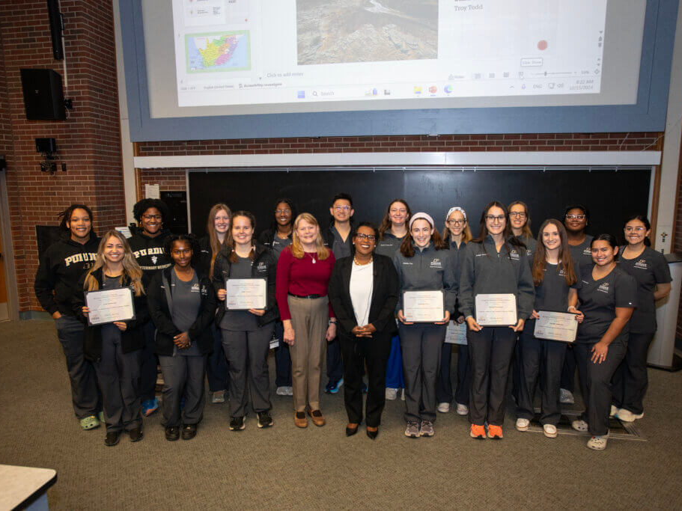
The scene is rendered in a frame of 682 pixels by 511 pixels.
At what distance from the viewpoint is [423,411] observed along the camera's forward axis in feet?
10.7

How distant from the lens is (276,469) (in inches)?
112

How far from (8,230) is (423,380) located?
6.46 metres

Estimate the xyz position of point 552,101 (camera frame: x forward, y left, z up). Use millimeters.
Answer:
(4448, -2287, 1669)

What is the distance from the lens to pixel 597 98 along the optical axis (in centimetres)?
438

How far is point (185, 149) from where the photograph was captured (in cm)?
583

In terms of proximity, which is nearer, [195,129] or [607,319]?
[607,319]

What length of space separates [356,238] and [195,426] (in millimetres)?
1949

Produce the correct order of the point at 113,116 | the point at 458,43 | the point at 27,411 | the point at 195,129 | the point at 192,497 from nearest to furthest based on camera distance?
1. the point at 192,497
2. the point at 27,411
3. the point at 458,43
4. the point at 195,129
5. the point at 113,116

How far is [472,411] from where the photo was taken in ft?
10.5

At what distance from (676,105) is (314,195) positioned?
14.7 ft

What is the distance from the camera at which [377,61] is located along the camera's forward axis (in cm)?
469

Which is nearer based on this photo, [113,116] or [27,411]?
[27,411]

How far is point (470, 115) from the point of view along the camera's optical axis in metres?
4.66

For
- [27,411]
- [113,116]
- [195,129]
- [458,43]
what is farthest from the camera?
[113,116]

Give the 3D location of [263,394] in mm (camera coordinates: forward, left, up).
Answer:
(3367, 616, -1118)

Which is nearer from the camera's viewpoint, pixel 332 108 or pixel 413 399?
pixel 413 399

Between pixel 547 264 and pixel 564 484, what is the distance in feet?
4.82

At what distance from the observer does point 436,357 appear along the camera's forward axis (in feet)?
10.2

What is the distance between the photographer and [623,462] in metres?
2.85

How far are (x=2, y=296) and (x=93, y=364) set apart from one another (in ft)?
14.3

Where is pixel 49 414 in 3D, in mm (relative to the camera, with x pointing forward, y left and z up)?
(3643, 2490, -1365)

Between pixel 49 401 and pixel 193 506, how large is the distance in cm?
224
